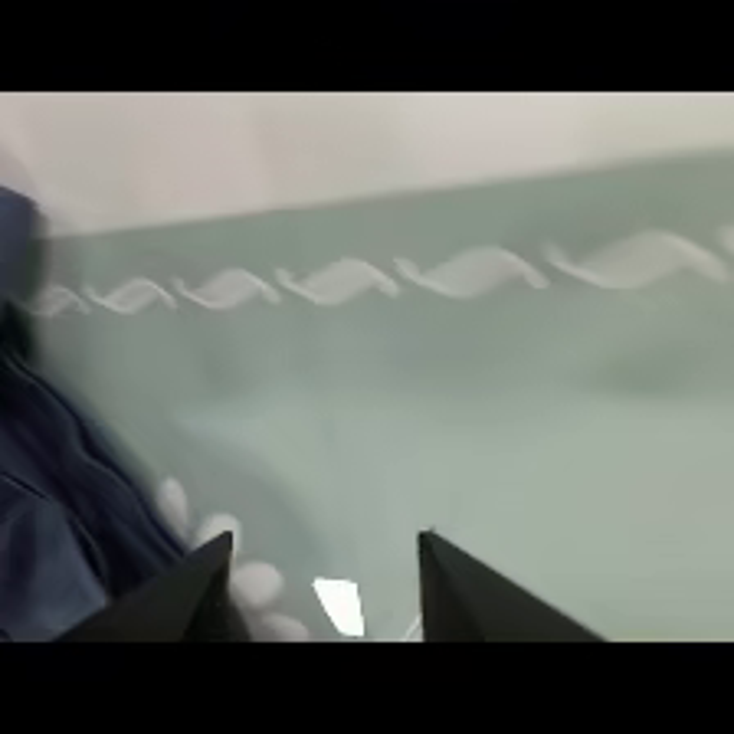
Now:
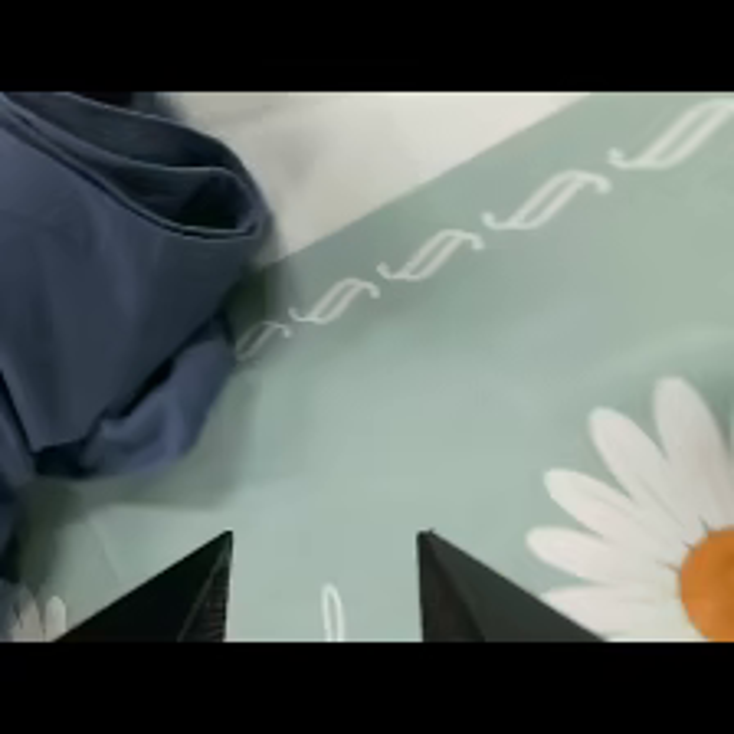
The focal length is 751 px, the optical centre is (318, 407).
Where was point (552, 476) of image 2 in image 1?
out of view
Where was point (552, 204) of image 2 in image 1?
out of view
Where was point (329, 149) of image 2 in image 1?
out of view
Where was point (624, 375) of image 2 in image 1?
out of view
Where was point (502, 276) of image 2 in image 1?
out of view
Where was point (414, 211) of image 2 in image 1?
out of view
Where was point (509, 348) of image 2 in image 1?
out of view
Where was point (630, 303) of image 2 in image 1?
out of view
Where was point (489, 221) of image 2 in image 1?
out of view
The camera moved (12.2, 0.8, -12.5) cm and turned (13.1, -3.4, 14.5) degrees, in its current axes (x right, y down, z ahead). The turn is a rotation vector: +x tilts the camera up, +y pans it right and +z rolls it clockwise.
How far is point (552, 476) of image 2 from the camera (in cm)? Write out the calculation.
Match in image 1: out of view, so can't triangulate
Estimated depth ~ 22.5 cm
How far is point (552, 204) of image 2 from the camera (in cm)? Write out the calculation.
Match in image 1: out of view, so can't triangulate
Estimated depth ~ 20.3 cm
